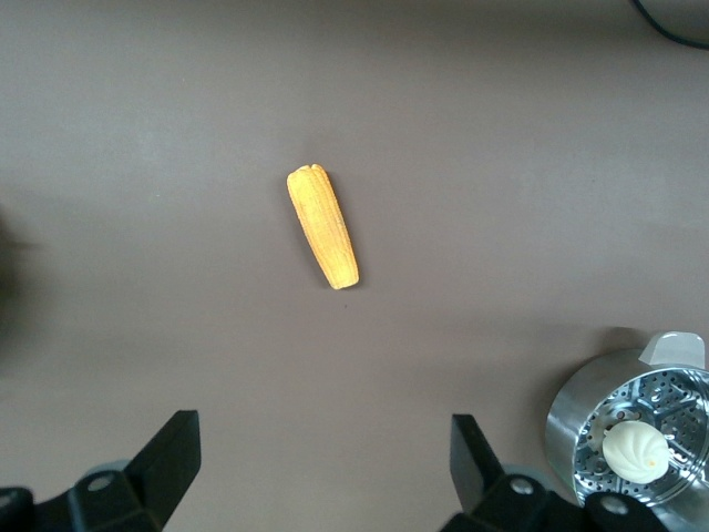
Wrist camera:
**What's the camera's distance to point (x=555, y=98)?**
53.8 cm

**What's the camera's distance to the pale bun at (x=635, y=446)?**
54.6 cm

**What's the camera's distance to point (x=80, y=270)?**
55.7 cm

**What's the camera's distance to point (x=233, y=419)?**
58.3 cm

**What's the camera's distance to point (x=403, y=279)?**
56.3 cm

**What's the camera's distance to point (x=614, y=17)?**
52.6 cm

